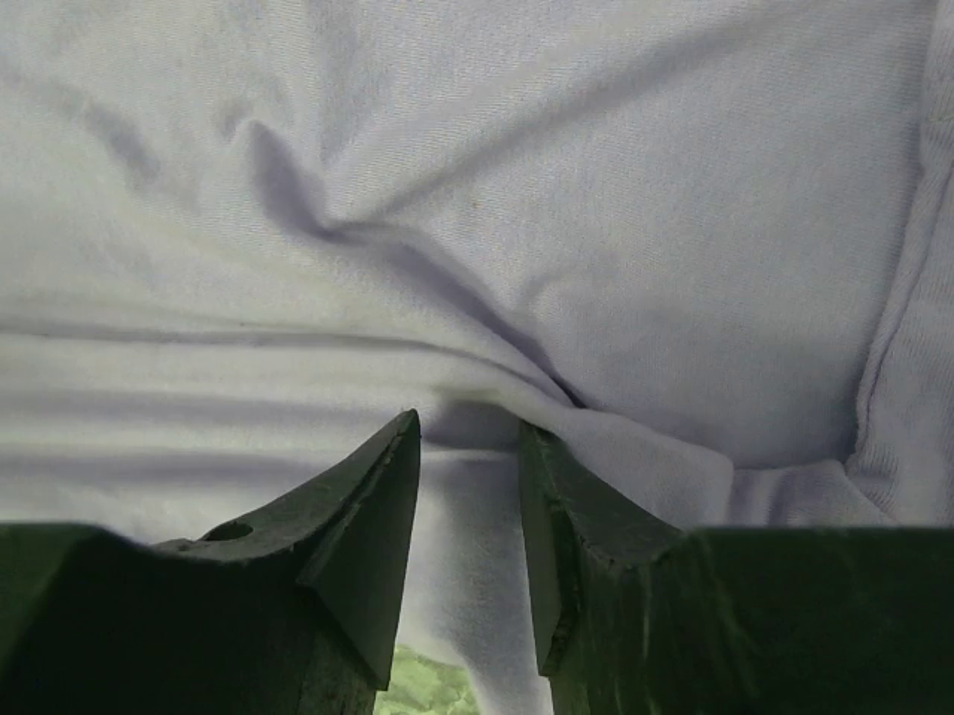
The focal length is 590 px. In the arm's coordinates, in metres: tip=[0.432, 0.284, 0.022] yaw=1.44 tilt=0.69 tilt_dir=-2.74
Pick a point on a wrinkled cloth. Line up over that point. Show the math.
Wrinkled cloth: pixel (647, 230)
Where the gripper would land: (479, 416)
Error right in the image: about 0.039 m
Error up in the image: about 0.049 m
Image right, in the arm's axes = (cos(yaw), sin(yaw)) = (cos(1.44), sin(1.44)) = (0.130, 0.991)
Image up, in the arm's axes = (-sin(yaw), cos(yaw)) = (-0.991, 0.130)
Move = error right * image right + error up * image up = 0.039 * (0.130, 0.991) + 0.049 * (-0.991, 0.130) = (-0.043, 0.045) m
Target = tip + move = (0.432, 0.284) + (-0.043, 0.045) = (0.389, 0.329) m
Distance to move = sqrt((-0.043)^2 + 0.045^2) = 0.062 m
Already lined up (within 0.02 m)? 0.062 >= 0.02, so no
